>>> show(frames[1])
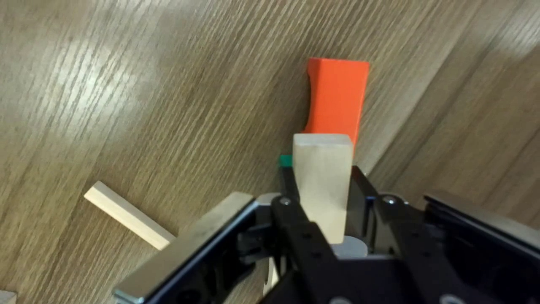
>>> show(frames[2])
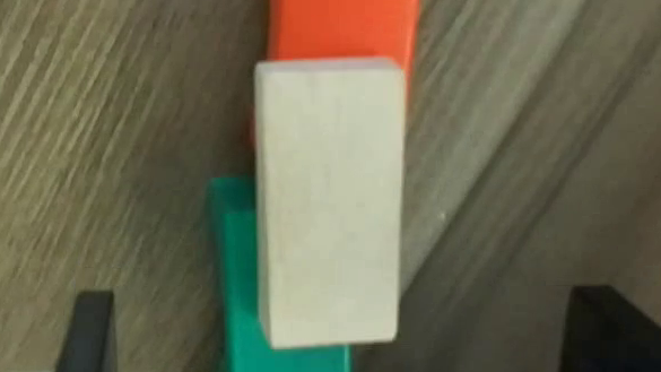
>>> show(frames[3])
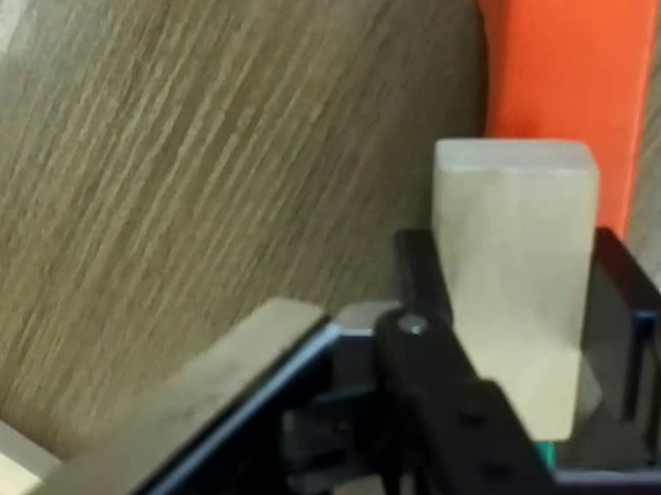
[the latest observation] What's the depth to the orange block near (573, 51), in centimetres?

15.9 centimeters

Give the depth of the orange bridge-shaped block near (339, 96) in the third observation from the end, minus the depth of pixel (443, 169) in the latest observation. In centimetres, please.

2.6 centimeters

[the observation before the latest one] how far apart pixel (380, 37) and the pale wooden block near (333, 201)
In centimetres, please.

3.5 centimeters

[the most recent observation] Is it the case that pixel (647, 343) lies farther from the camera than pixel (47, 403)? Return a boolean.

false

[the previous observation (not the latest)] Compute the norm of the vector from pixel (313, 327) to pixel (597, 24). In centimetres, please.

10.9 centimeters

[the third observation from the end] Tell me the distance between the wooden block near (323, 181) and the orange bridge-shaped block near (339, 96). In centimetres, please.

5.4 centimeters

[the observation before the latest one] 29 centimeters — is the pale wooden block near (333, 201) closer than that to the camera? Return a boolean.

true

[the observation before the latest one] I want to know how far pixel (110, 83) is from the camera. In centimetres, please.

19.6 centimeters

